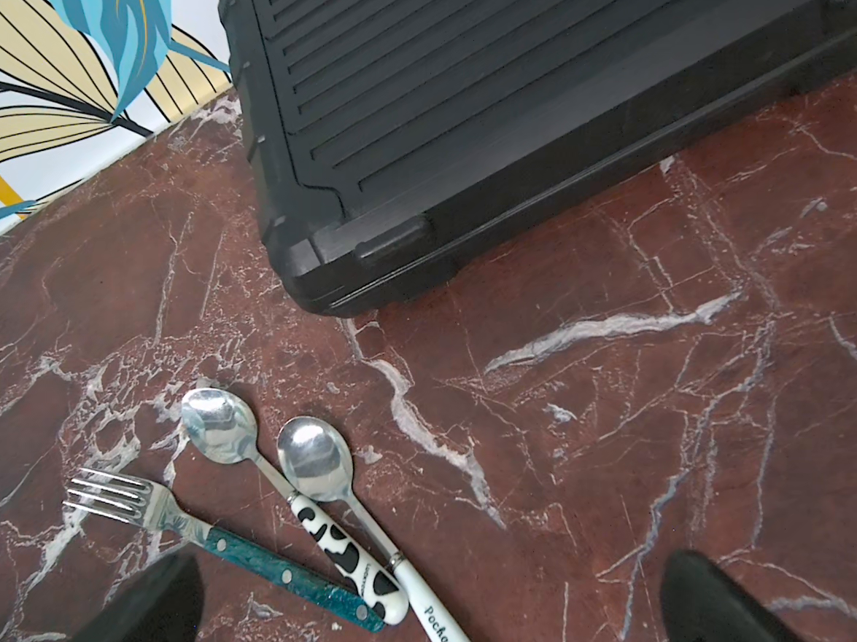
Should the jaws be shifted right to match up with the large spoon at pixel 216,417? No
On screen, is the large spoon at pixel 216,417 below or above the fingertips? In the picture, the large spoon at pixel 216,417 is above the fingertips.
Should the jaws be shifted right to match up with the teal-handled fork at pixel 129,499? No
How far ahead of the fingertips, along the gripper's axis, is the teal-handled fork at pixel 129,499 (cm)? 17 centimetres ahead.
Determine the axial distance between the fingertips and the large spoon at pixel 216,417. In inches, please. Close to 7 inches.
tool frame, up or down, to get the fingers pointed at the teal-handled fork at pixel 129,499 Move the gripper down.
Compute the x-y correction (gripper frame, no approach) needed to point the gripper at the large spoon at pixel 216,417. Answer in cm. You'd move 13 centimetres to the left and 10 centimetres down.
